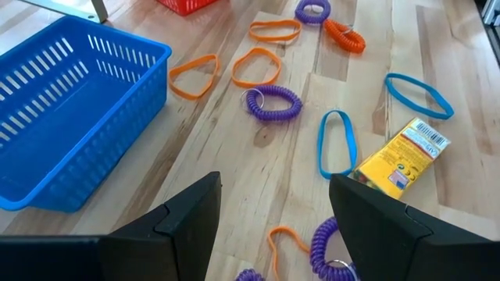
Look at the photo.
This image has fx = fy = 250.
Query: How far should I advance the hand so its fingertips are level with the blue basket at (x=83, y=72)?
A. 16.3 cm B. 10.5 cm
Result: A. 16.3 cm
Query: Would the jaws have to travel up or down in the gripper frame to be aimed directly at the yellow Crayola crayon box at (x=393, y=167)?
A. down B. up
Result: A. down
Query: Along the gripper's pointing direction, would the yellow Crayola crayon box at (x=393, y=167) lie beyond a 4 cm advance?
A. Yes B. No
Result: A. Yes
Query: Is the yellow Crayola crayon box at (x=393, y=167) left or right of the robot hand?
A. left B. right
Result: B. right
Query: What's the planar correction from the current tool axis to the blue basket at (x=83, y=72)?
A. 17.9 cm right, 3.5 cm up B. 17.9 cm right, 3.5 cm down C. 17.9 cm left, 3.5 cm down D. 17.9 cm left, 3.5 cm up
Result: D. 17.9 cm left, 3.5 cm up
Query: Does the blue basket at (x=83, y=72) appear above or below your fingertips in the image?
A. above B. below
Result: A. above
